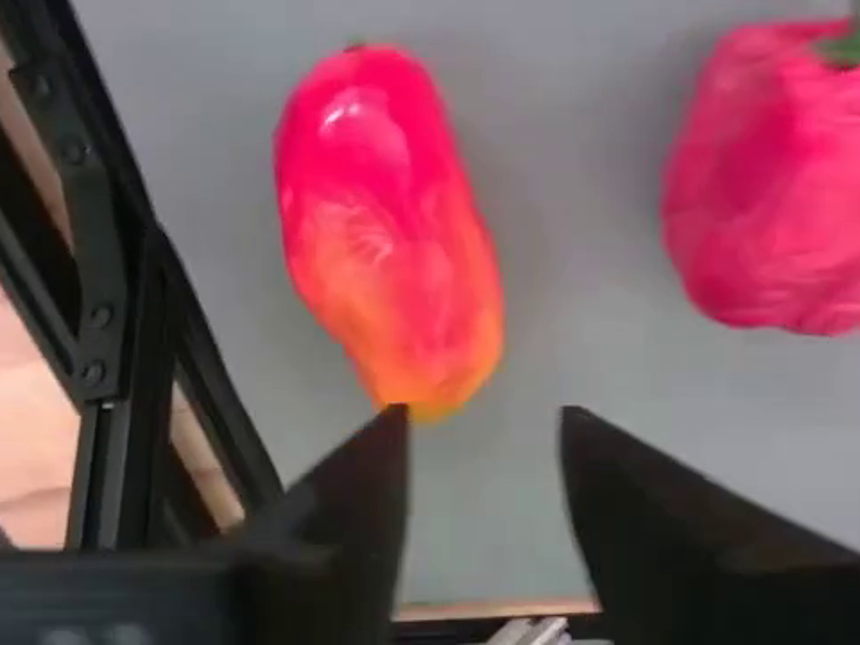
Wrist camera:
If you traced a finger across the picture starting from its left side, would it hit the long red-orange pepper @ (387, 235) after the red bell pepper @ (823, 180)?
no

From the camera's view, the red bell pepper @ (823, 180) is on which side of the long red-orange pepper @ (387, 235): right or left?
right

